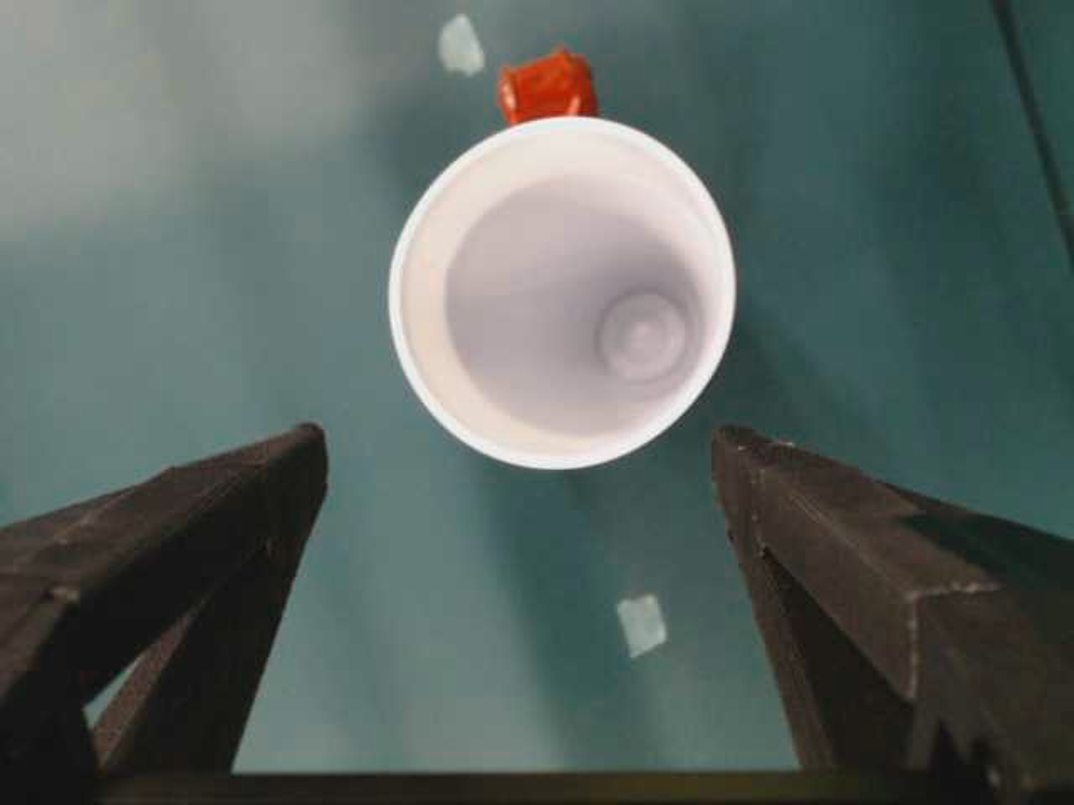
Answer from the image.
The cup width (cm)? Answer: 7.7 cm
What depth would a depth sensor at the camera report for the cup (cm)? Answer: 28.7 cm
